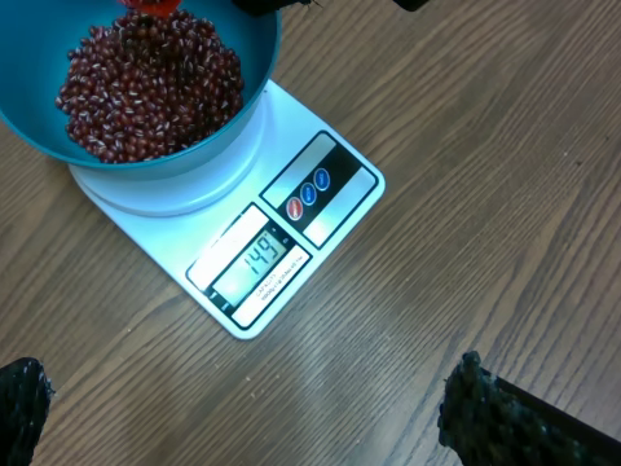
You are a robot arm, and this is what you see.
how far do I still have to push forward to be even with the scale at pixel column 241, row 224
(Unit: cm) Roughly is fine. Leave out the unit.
19
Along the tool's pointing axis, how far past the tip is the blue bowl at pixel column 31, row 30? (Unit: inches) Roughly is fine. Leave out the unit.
8
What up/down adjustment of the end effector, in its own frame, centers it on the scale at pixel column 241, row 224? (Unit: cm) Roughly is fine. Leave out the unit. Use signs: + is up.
-5
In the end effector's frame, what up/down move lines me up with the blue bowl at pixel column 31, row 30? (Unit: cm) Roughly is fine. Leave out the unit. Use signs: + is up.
7
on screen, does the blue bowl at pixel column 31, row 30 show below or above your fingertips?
above
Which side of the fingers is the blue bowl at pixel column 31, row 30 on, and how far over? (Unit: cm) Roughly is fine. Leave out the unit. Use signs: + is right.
-14
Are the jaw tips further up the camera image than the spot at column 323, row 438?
yes
